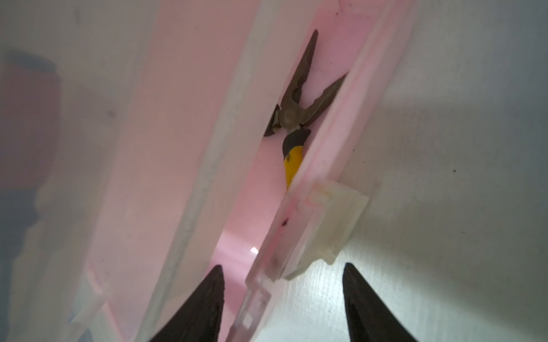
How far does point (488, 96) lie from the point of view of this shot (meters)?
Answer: 0.100 m
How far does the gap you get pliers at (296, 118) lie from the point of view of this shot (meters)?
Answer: 0.140 m
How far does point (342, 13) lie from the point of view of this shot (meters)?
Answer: 0.132 m
